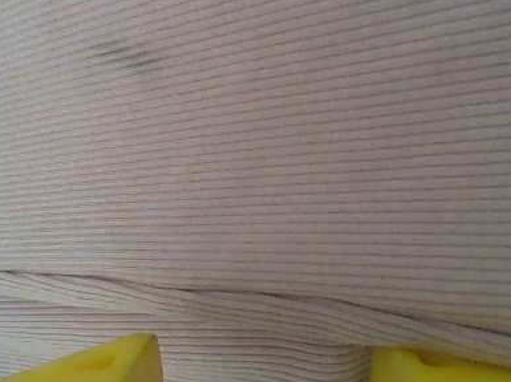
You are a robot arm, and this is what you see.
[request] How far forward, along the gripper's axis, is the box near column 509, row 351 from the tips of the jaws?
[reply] Can't see any box.
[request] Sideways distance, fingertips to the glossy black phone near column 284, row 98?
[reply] Glossy black phone not found.
